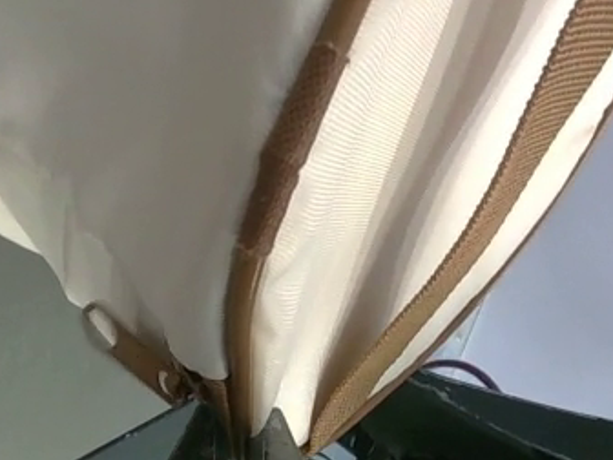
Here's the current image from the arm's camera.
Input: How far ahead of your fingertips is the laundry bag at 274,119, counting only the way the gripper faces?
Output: 0.006 m
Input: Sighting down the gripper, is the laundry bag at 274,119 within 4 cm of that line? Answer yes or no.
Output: no
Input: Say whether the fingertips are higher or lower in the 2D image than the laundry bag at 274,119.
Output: lower
